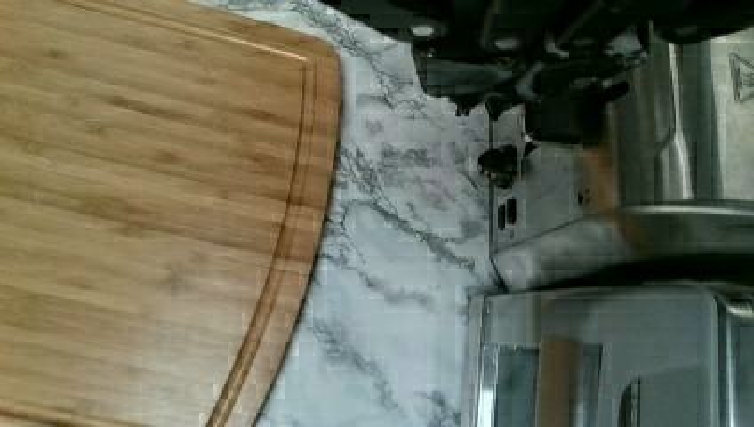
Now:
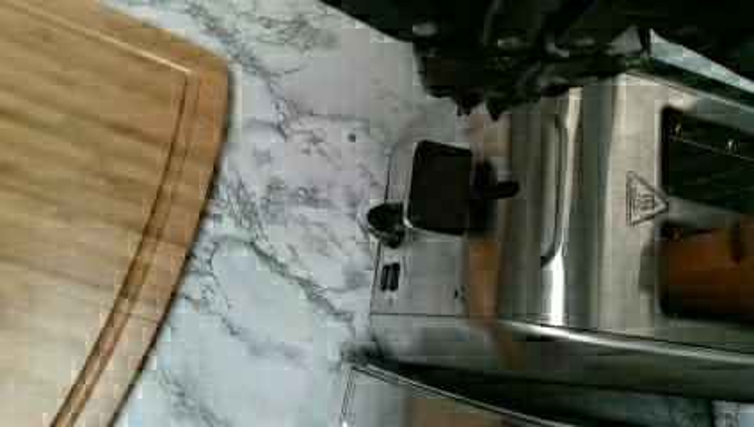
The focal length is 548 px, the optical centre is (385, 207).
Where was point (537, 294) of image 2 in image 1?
[661, 176]
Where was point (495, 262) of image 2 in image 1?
[614, 158]
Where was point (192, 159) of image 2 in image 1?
[318, 134]
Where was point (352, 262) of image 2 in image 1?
[467, 213]
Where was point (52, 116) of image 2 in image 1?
[201, 111]
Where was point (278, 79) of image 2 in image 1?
[378, 56]
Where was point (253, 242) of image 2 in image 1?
[376, 204]
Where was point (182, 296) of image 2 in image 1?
[323, 255]
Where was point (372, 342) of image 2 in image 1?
[494, 284]
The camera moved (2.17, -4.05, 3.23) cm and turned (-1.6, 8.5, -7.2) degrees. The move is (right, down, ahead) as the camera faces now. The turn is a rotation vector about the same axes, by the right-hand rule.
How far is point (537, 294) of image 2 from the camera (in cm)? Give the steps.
Match in image 1: (661, 176)
Lens distortion: small
With the camera's turn undone = (661, 176) rotated by (1.6, -8.5, 7.2) degrees = (568, 191)
Parallax in y = 191 - 294 = -103 px
Pixels from centre = 191 - 207 = -16 px
Depth = (focal length * move down - pixels from centre * move ahead) / parallax = (548 * (-4.05) - (-16) * 3.23) / (-103) = (-2219.4 - (-51.68)) / (-103) = -2167.72 / (-103) = 21.0 cm
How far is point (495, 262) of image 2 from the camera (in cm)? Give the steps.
Match in image 1: (614, 158)
Lens distortion: small
With the camera's turn undone = (614, 158) rotated by (1.6, -8.5, 7.2) degrees = (529, 168)
Parallax in y = 168 - 262 = -94 px
Pixels from centre = 168 - 207 = -39 px
Depth = (focal length * move down - pixels from centre * move ahead) / parallax = (548 * (-4.05) - (-39) * 3.23) / (-94) = (-2219.4 - (-125.97)) / (-94) = -2093.43 / (-94) = 22.3 cm
